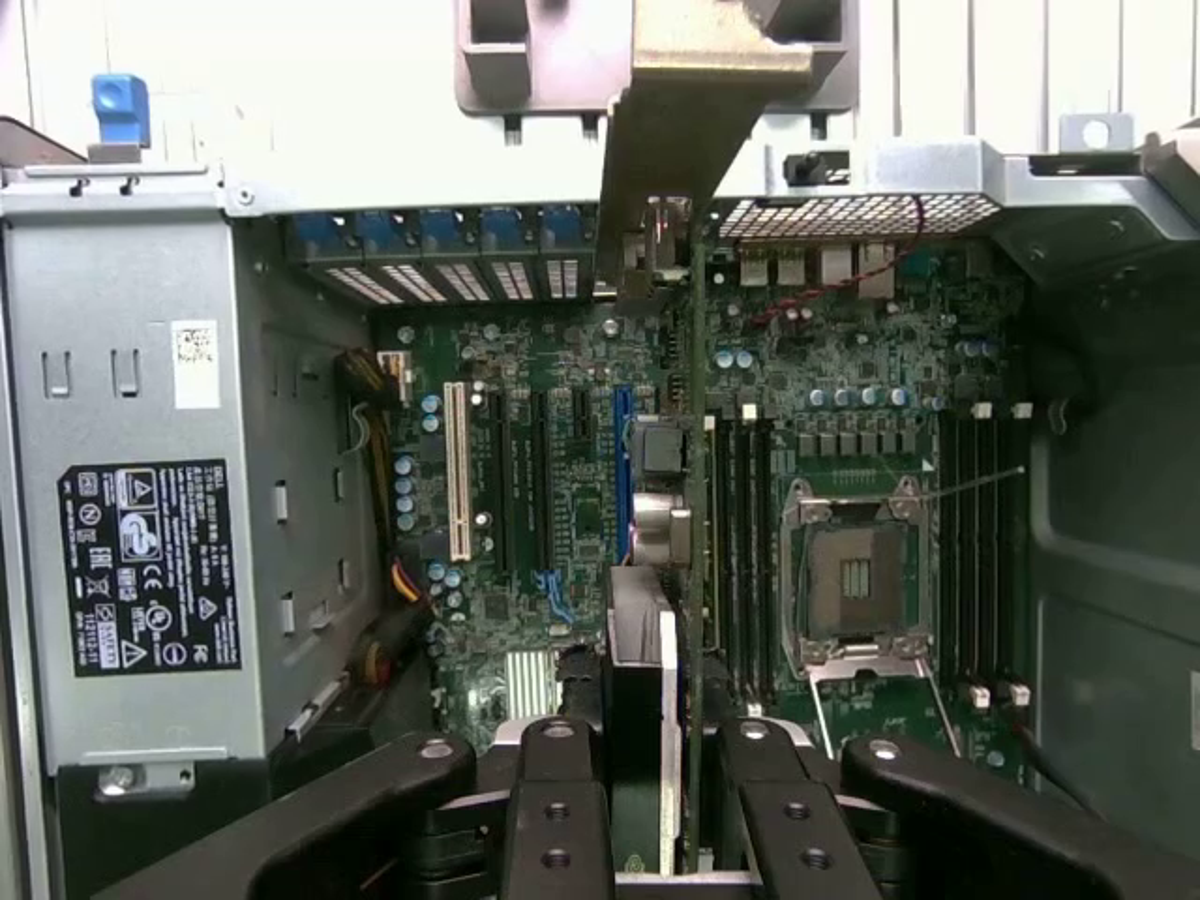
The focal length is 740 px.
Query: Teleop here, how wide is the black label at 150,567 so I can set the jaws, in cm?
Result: Best guess: 5 cm.
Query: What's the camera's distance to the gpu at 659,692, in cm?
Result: About 12 cm from the camera.
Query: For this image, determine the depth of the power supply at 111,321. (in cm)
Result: Depth: 22 cm.
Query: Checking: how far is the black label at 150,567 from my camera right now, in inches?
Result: Around 9 in.
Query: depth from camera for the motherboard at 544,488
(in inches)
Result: The motherboard at 544,488 sits about 14 in away.
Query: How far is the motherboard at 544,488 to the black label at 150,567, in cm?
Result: Around 18 cm.
